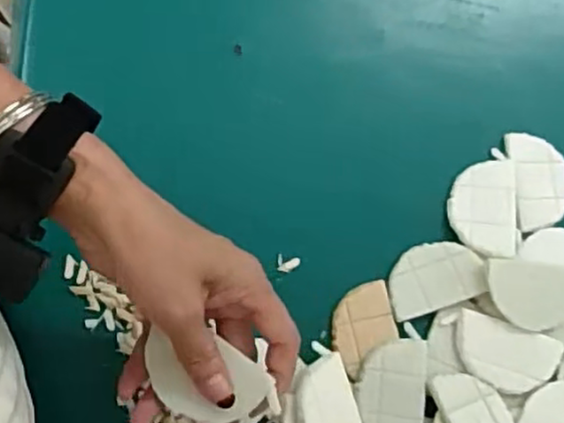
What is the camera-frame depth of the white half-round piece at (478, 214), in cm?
46.8
